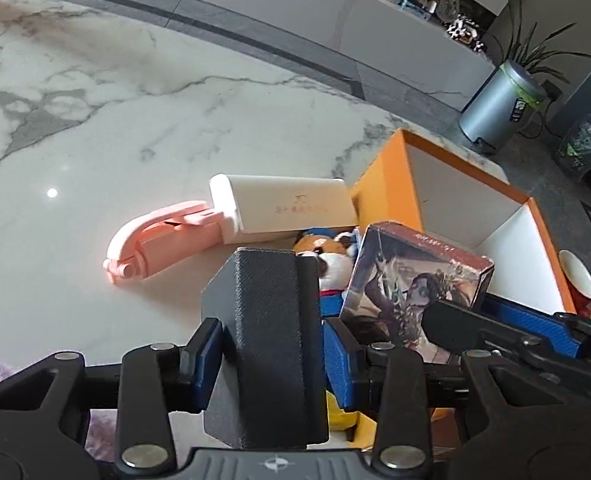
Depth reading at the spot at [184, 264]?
1.2 feet
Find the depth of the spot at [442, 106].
6.4 feet
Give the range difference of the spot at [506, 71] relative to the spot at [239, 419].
5.0 feet
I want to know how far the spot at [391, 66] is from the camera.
6.0 feet
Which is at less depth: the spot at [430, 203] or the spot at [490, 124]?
the spot at [430, 203]
